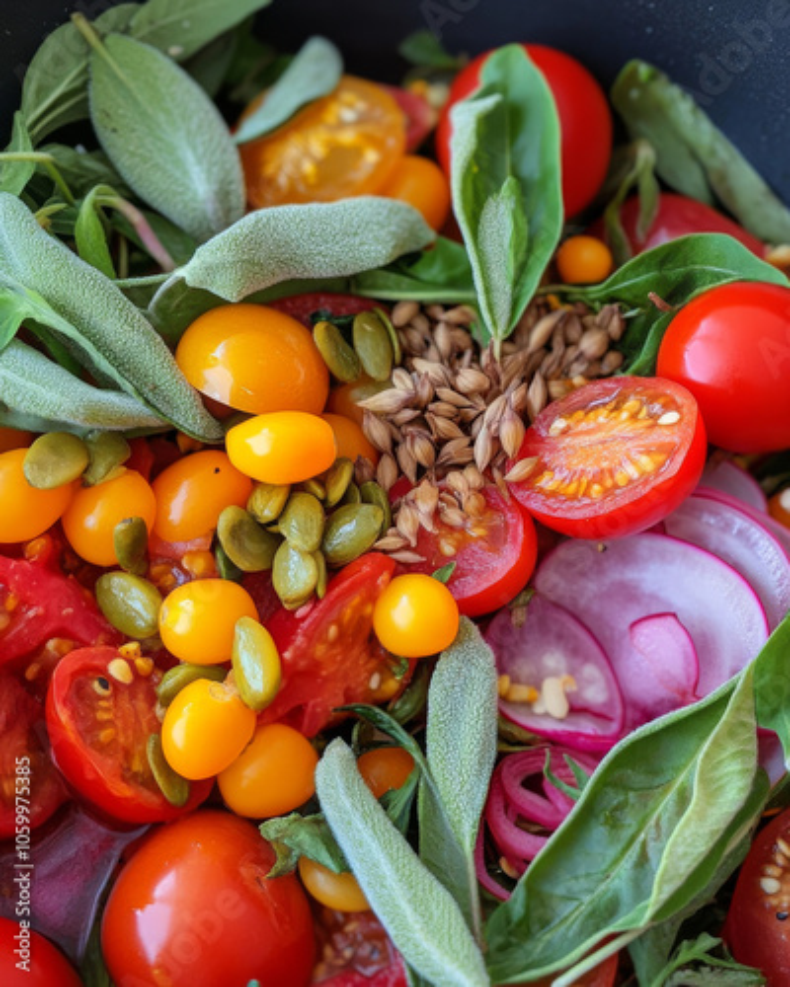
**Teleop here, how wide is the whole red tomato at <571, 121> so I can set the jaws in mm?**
32 millimetres

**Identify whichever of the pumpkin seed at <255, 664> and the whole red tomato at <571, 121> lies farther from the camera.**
the whole red tomato

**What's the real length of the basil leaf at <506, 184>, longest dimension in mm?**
53 millimetres

